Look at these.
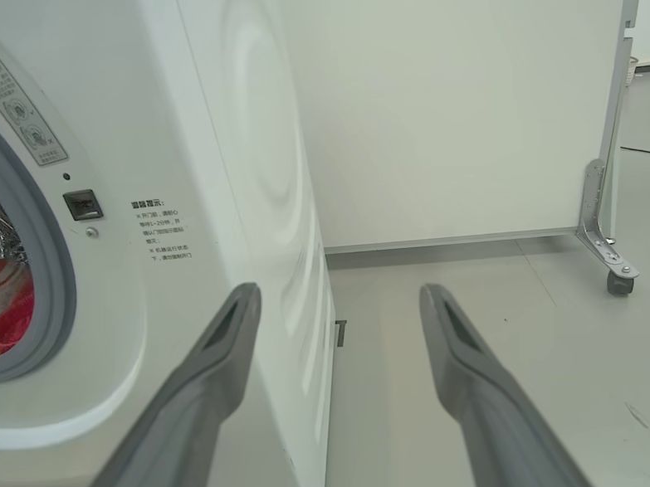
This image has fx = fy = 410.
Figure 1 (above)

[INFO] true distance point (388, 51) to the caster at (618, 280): 25 in
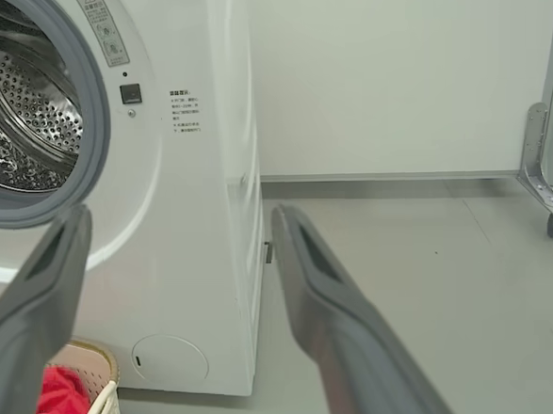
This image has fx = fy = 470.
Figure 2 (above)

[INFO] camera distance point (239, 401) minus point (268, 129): -18 in
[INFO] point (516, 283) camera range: 38 in
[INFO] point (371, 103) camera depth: 45 in
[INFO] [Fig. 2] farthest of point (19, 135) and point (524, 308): point (524, 308)
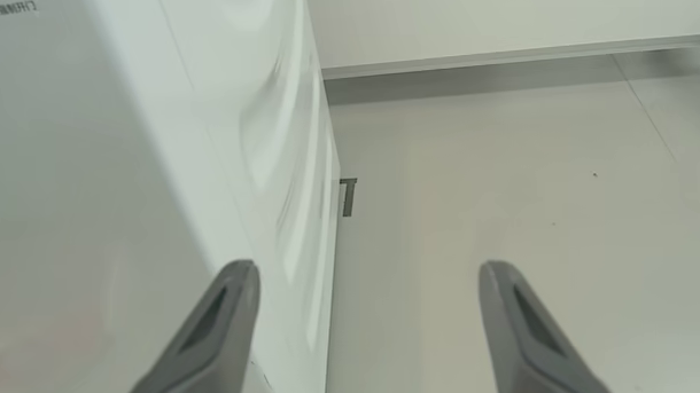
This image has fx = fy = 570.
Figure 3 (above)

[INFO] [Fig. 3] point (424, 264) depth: 27 in
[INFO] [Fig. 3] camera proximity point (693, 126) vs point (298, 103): point (298, 103)
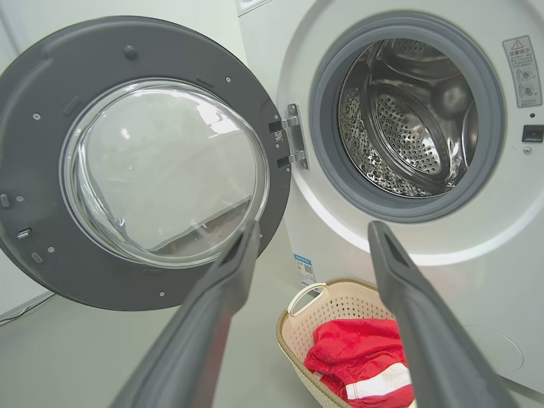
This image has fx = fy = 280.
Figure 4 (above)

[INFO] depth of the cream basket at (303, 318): 23 in
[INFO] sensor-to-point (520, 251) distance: 14 in
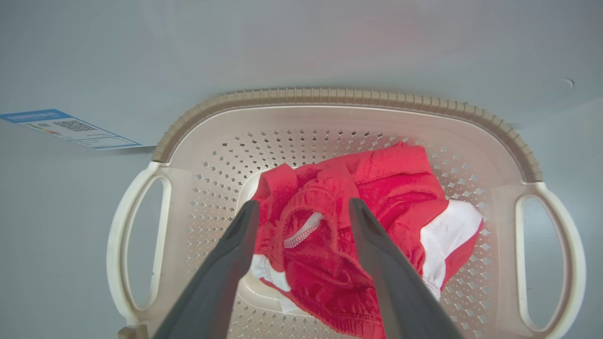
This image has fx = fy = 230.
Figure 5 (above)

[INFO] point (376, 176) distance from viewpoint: 7 in
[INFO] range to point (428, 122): 7 in
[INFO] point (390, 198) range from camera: 7 in
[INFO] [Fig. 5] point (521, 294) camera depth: 6 in
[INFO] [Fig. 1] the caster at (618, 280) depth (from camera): 32 in
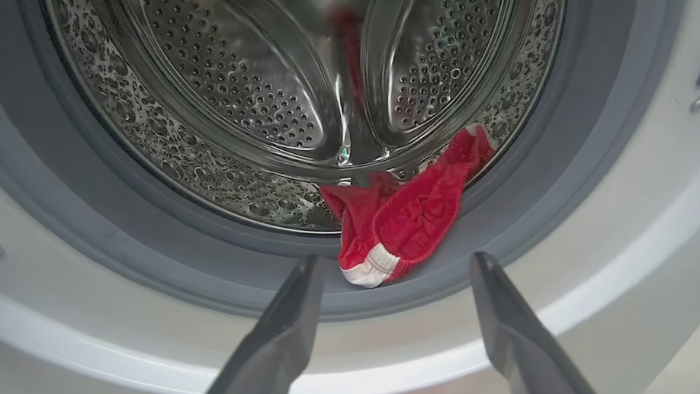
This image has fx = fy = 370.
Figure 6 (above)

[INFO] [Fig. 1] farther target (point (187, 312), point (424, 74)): point (424, 74)
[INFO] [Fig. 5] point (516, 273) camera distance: 6 in
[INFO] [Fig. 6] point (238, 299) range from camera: 10 in
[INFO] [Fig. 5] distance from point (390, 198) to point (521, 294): 5 in
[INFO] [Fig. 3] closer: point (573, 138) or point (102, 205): point (102, 205)
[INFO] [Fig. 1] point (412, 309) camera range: 36 in
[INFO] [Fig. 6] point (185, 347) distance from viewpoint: 10 in
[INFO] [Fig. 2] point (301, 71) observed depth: 44 in
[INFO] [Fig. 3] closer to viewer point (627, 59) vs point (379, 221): point (379, 221)
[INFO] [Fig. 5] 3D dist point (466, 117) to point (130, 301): 10 in
